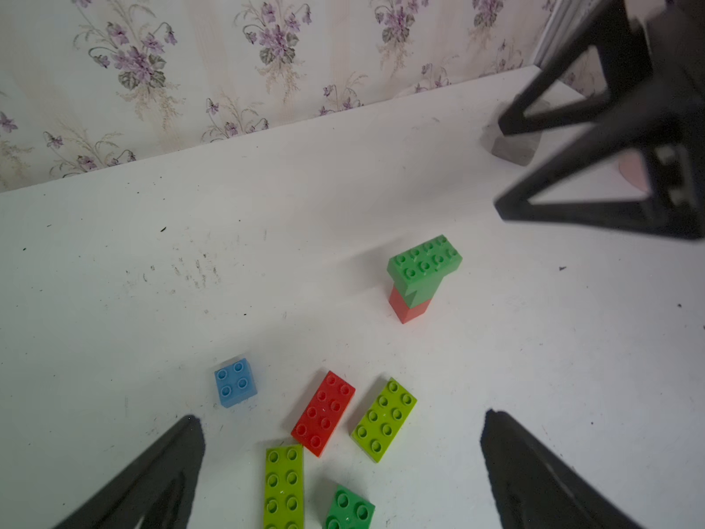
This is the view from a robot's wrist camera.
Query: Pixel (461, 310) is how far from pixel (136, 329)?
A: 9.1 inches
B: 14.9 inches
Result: B
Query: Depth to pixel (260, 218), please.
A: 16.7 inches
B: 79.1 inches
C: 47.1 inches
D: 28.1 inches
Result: A
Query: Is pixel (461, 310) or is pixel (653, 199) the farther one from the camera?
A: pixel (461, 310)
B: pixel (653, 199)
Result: A
